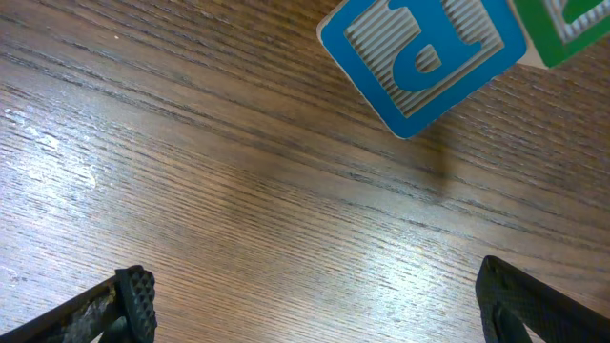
Could you work out how far sideways the hand needs to shift to line up with the blue-faced wooden letter cube at (420, 50), in cm? Spell it out. right by two centimetres
Tell me how far into the scene the blue-faced wooden letter cube at (420, 50) sits, measured from the camera. Use cm. Spell it out. six centimetres
According to the camera on the gripper, do we move up or down to point at the blue-faced wooden letter cube at (420, 50)? up
